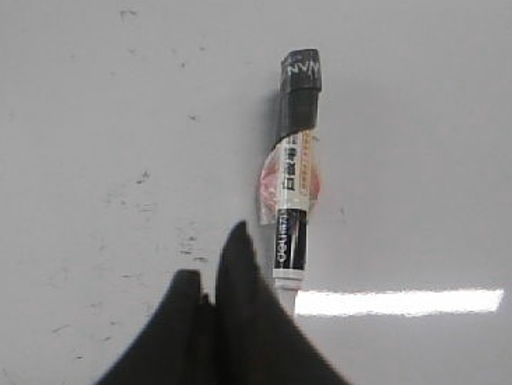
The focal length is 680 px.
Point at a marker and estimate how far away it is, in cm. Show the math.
Position in the image: (301, 76)
Endpoints: (287, 293), (303, 50)
Apparent span = sqrt((303 - 287)**2 + (293 - 50)**2) = 244 px
True span ~ 11.6 cm
Distance from the camera = focal length * true span / apparent span = 680 * 11.6 / 244 = 32.3 cm
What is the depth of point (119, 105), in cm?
35.9
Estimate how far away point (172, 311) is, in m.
0.11
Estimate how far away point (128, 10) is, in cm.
37.2
